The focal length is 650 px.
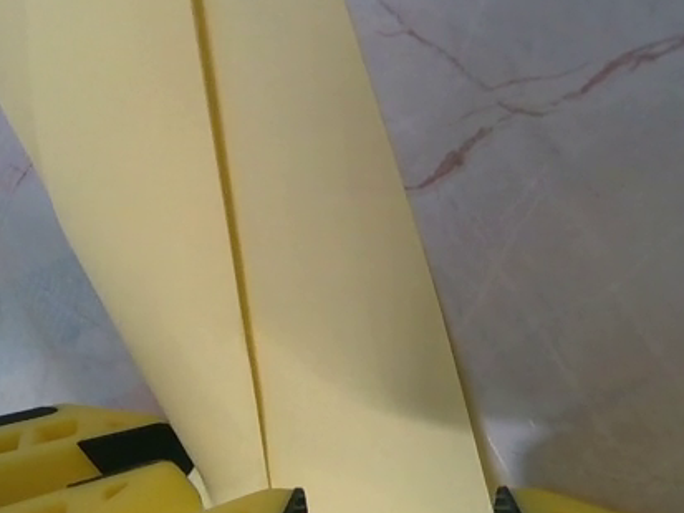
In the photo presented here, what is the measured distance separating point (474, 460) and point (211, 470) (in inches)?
3.56

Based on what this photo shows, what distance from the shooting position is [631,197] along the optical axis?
0.063 meters

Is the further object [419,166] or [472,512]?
[472,512]

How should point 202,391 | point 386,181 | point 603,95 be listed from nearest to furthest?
1. point 603,95
2. point 386,181
3. point 202,391

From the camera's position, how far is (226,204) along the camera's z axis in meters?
0.111

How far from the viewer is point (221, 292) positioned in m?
0.125

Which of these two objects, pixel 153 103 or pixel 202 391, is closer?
pixel 153 103

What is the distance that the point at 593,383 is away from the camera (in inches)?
2.96

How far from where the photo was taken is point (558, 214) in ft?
0.226

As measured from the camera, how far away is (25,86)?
0.468 ft

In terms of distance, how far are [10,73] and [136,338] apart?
65 millimetres

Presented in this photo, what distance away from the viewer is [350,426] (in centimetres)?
11.3

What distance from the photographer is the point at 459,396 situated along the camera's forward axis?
9.2cm

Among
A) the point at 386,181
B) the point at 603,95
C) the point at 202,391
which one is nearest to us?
the point at 603,95

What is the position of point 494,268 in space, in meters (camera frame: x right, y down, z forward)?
(0.019, 0.002, 0.078)

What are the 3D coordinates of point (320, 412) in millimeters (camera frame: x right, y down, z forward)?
(-4, 28, 118)

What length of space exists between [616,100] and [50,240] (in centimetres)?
15.1

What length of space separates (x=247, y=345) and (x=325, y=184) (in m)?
0.046

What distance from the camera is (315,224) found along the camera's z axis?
0.098m

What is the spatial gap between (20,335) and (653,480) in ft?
0.699

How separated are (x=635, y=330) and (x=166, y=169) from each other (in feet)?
0.276

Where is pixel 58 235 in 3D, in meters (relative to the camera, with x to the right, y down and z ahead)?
(-0.070, -0.005, 0.167)

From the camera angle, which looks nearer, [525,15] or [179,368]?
[525,15]
